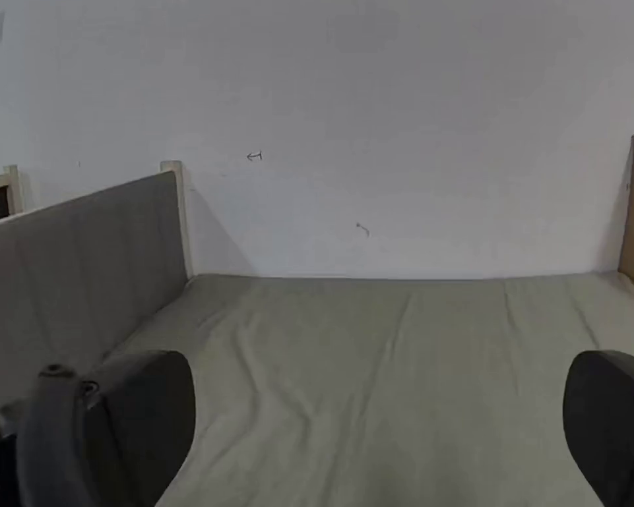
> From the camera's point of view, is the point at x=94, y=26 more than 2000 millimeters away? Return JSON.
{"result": false}
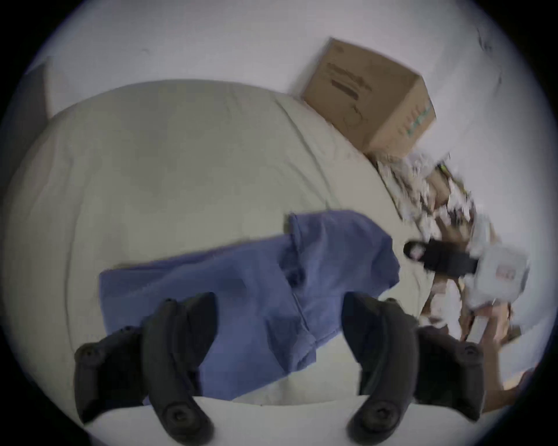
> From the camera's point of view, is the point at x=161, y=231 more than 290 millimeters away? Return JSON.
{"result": false}
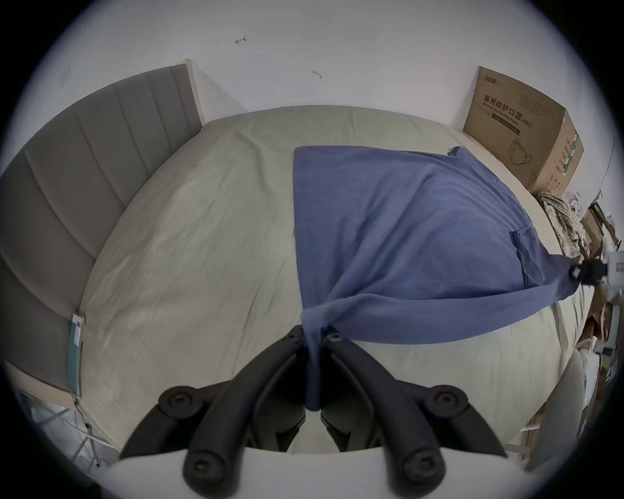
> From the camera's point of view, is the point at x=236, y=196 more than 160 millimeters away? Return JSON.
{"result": true}
